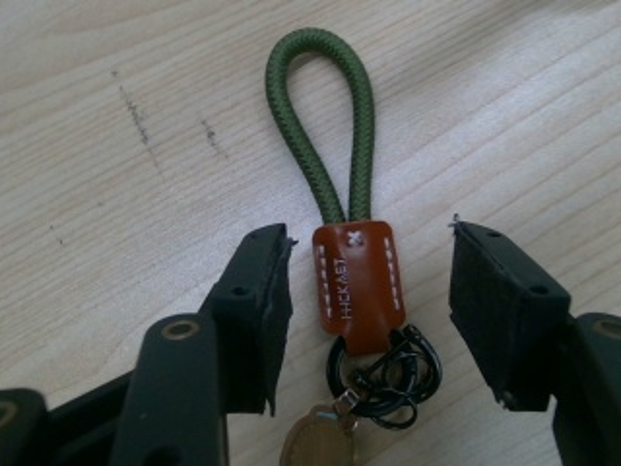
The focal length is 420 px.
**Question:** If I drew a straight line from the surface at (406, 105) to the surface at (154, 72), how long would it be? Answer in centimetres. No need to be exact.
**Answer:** 9 centimeters.

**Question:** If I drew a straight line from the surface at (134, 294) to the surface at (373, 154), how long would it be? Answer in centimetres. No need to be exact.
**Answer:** 9 centimeters.

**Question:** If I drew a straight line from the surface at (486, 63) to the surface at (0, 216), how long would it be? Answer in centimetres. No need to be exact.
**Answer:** 17 centimeters.

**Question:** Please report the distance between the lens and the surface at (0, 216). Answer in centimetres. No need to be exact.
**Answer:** 15 centimeters.

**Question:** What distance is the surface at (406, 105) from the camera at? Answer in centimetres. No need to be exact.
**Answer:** 14 centimeters.

